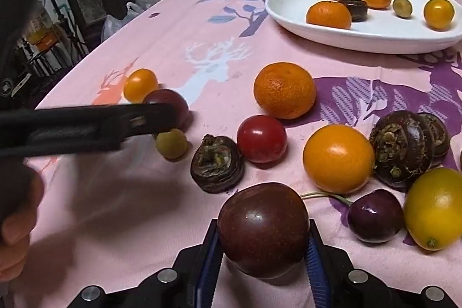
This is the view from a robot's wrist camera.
Suppose a hand passes sideways just in front of the lens, blocking the yellow fruit at (440,200) earlier than the red cherry tomato at (261,138). From which side, right or left, did it enter?

Right.

A box must be placed so both the red cherry tomato at (261,138) and the yellow fruit at (440,200) are to its left in the image. Which one should it sit just beside, the yellow fruit at (440,200) or the red cherry tomato at (261,138)?

The yellow fruit.

Scanning the photo bottom row first and moving up, which gets encountered later, the yellow fruit at (440,200) or the red cherry tomato at (261,138)?

The red cherry tomato.

Going by the picture, should the pink deer-print cloth at (118,215) be shifted right or left to make it less off-centre?

Right.

